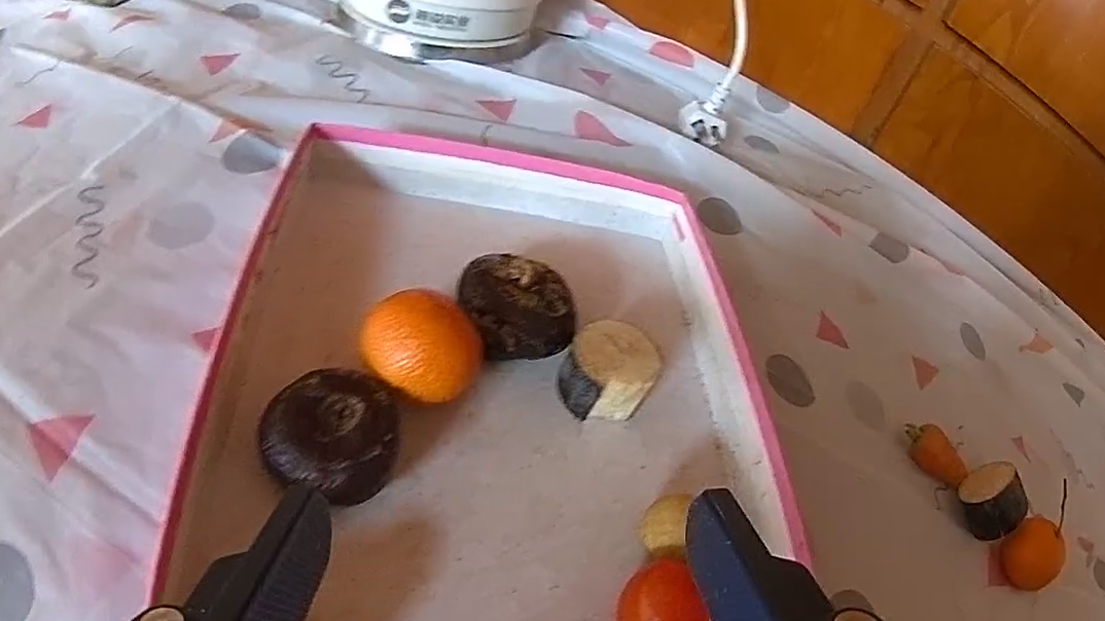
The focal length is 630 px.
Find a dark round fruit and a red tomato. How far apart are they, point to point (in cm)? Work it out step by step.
Dark round fruit: pixel (325, 435), depth: about 17.3 cm
Red tomato: pixel (656, 616), depth: about 16.1 cm
Difference across the image: about 10.6 cm
Depth difference = 17.3 - 16.1 = 1.2 cm
Distance = sqrt(difference across the image^2 + depth difference^2) = sqrt(10.6^2 + 1.2^2) = 10.7 cm
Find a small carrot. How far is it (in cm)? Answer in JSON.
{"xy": [931, 448], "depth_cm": 26.1}
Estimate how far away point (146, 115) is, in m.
0.289
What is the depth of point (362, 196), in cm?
28.0
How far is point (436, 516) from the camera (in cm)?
18.9
